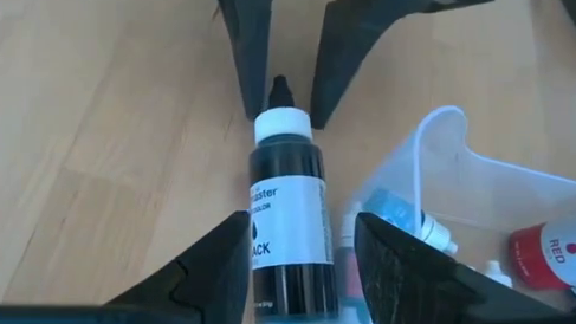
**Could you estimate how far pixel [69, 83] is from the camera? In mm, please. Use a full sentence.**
In camera coordinates, pixel [69, 83] has a depth of 179 millimetres.

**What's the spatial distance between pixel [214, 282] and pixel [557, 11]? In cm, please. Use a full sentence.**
The direct distance between pixel [214, 282] and pixel [557, 11] works out to 40.2 centimetres.

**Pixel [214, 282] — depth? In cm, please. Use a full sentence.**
The camera sees pixel [214, 282] at a depth of 6.6 centimetres.

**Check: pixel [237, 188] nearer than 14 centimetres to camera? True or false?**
False

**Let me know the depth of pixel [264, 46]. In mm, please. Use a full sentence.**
The distance between the lens and pixel [264, 46] is 175 millimetres.

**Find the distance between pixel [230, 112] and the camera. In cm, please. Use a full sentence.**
Pixel [230, 112] has a depth from the camera of 20.2 centimetres.

